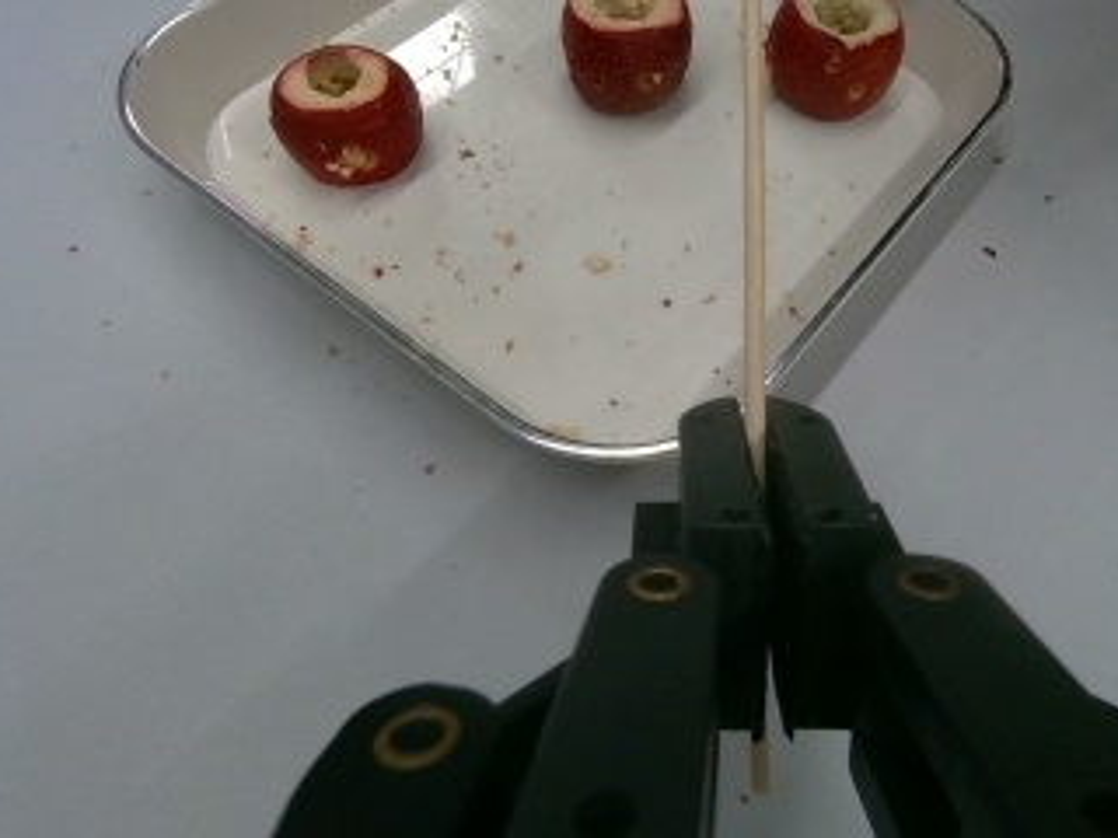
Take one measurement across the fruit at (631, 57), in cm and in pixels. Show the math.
Real size ≈ 2.7 cm
Edges: (567, 57), (690, 57)
Size in pixels = 690 − 567 = 123 px
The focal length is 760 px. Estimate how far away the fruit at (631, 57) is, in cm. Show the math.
Distance from the camera = focal length × real size / size in pixels = 760 × 2.7 / 123 = 16.7 cm
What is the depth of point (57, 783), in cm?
10.9
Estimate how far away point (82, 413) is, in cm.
13.6
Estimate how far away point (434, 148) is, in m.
0.17
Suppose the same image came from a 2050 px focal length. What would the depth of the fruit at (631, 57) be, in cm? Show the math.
Distance from the camera = focal length × real size / size in pixels = 2050 × 2.7 / 123 = 45.0 cm
